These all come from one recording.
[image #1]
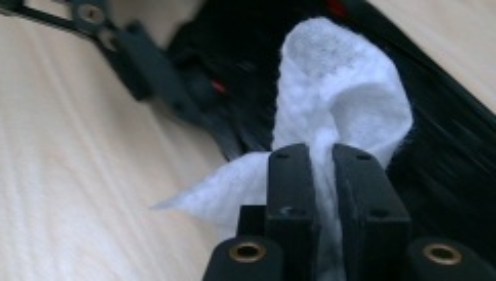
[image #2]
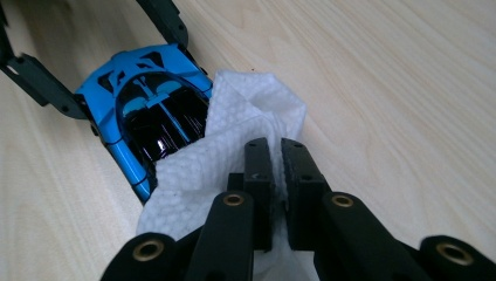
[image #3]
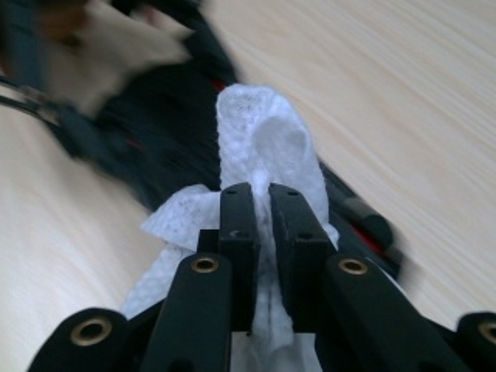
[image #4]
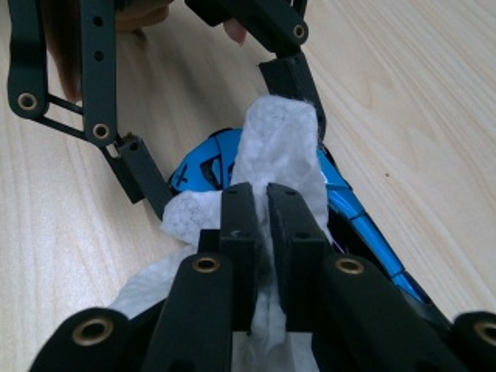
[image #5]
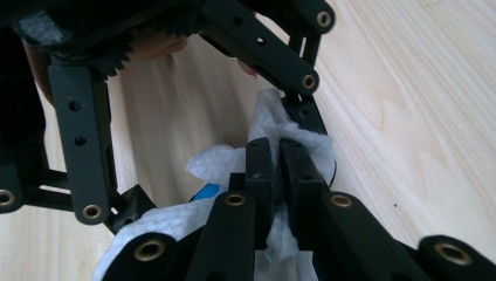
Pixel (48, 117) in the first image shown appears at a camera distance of 17 cm.
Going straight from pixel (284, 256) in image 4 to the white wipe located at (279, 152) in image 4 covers 4 cm.
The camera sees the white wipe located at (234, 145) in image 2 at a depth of 9 cm.
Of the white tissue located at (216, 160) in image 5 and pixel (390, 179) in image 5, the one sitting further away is pixel (390, 179) in image 5.
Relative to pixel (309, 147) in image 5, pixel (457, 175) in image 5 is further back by 4 cm.
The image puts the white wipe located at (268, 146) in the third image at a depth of 11 cm.
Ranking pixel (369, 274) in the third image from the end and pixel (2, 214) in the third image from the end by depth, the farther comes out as pixel (2, 214) in the third image from the end.
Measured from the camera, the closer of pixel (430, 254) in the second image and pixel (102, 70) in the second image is pixel (430, 254) in the second image.
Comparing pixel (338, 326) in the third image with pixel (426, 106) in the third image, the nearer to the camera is pixel (338, 326) in the third image.
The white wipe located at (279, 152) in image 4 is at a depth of 9 cm.
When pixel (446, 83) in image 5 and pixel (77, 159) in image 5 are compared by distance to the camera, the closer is pixel (77, 159) in image 5.
